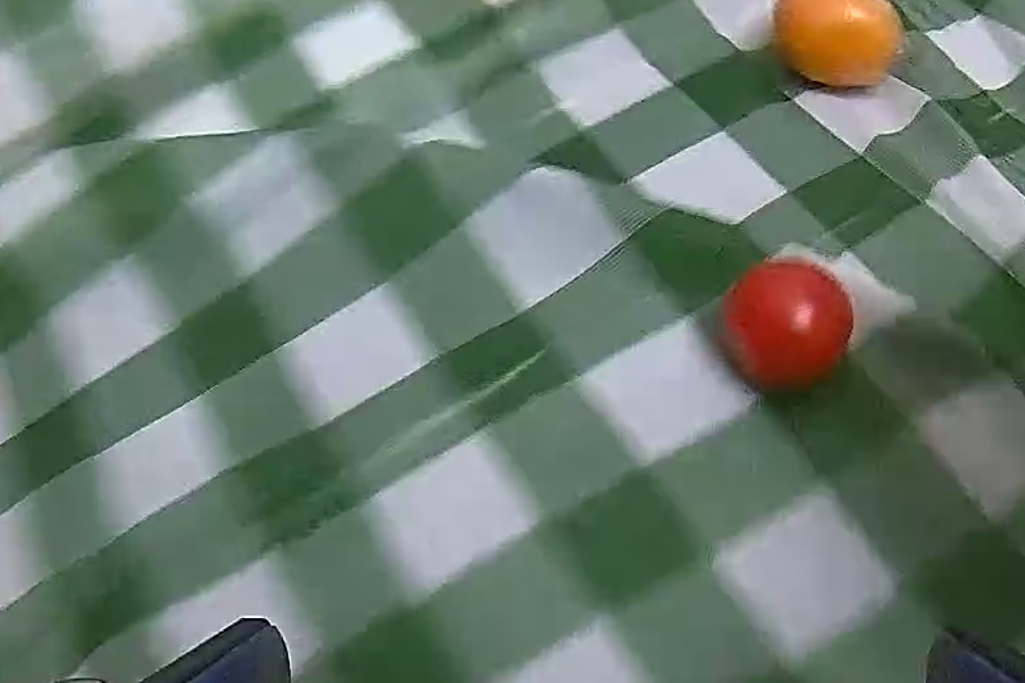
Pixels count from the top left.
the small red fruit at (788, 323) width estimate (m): 0.033
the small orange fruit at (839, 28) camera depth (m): 0.273
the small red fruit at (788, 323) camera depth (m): 0.220
